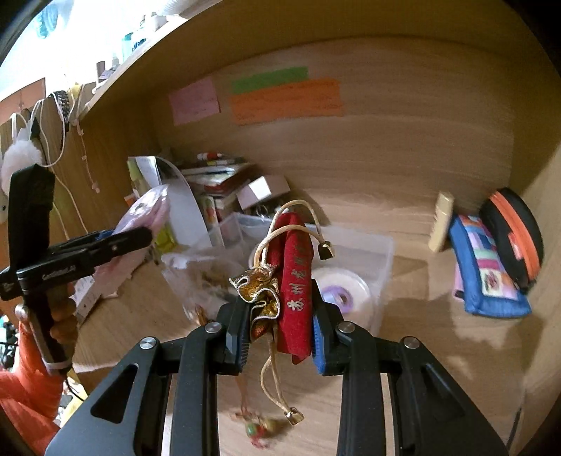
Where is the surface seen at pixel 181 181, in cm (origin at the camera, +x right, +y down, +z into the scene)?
(-16.2, -8.8, 33.5)

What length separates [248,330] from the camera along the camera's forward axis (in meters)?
0.083

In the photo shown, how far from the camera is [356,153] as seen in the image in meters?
0.324

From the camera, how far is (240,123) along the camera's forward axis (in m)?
0.379

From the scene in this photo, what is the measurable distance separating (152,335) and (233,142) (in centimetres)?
38.2

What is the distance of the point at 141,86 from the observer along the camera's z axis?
27.3cm

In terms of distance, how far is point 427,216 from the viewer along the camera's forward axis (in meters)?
0.318

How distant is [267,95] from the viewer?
1.069 ft

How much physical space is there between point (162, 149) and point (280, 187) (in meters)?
0.365

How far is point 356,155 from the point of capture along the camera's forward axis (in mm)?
326

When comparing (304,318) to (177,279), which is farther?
(177,279)

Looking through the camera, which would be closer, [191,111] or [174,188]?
[174,188]

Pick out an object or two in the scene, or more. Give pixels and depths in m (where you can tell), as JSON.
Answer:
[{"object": "clear plastic bin", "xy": [382, 252]}, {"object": "white tape roll", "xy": [340, 291], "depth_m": 0.171}, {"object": "cream tube", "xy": [441, 221], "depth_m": 0.263}, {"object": "blue pouch", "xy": [487, 266]}, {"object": "orange-black case", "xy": [515, 242]}, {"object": "beaded charm", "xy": [256, 428]}]

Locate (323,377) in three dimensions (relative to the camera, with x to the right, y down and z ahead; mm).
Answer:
(48, 151, 185)

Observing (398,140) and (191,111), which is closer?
(398,140)

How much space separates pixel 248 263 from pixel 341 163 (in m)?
0.235

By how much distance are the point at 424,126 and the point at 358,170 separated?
140mm

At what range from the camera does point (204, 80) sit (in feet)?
1.134
